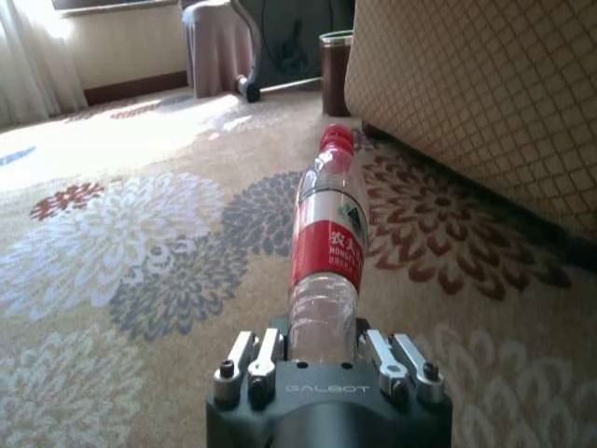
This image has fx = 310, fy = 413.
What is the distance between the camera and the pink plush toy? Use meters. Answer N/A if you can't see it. N/A
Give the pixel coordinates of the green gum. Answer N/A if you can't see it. N/A
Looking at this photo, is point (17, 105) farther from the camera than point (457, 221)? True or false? true
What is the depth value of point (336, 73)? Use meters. roughly 1.329 m
